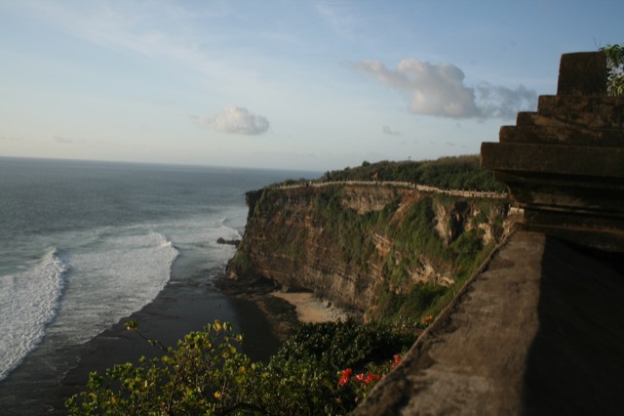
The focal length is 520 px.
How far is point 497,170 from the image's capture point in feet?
12.7

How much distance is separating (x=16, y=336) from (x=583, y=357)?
115 ft

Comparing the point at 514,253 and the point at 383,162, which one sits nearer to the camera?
the point at 514,253

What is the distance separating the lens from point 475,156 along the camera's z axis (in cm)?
5322

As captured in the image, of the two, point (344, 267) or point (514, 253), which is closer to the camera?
point (514, 253)

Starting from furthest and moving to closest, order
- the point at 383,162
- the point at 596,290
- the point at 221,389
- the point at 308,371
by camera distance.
the point at 383,162, the point at 308,371, the point at 221,389, the point at 596,290

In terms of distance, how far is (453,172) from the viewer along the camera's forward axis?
4366 centimetres

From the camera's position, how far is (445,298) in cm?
3131

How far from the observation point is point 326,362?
15.4 m

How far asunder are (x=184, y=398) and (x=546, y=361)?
17.9 feet

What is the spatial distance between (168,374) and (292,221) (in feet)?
146

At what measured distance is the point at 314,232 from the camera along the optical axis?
4856cm

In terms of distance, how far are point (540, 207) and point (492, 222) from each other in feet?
98.5

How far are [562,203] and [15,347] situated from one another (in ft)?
108

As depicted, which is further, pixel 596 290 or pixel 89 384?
pixel 89 384

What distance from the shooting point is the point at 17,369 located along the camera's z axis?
2686 centimetres

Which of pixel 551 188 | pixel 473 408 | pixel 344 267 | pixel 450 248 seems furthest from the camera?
pixel 344 267

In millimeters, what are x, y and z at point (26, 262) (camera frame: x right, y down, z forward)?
(-27205, 5162, 49188)

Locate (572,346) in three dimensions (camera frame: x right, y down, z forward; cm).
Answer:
(115, 61, 227)

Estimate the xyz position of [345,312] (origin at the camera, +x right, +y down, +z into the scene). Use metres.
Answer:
(2.70, 8.40, 41.31)

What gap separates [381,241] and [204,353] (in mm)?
34647

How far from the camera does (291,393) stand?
7391 mm

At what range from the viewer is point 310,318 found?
131 ft
